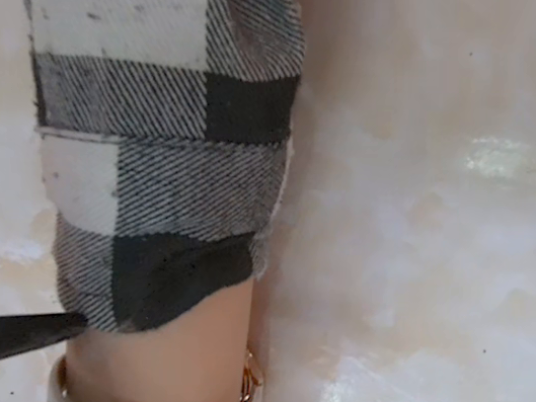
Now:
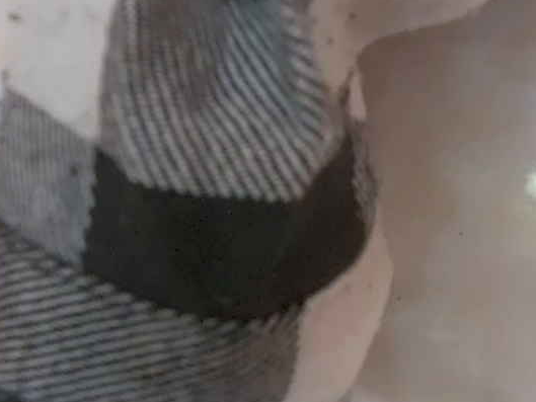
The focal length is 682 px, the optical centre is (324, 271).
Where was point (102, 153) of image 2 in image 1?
moved
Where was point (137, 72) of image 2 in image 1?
moved
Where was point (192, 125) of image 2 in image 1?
moved
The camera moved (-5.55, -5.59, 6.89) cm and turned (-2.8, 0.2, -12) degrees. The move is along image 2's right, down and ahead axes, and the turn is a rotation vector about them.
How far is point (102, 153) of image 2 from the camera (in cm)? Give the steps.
In image 1: it moved, so can't triangulate
Depth by eye ≈ 6.8 cm
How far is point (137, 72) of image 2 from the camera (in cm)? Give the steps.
In image 1: it moved, so can't triangulate
Depth by eye ≈ 6.7 cm
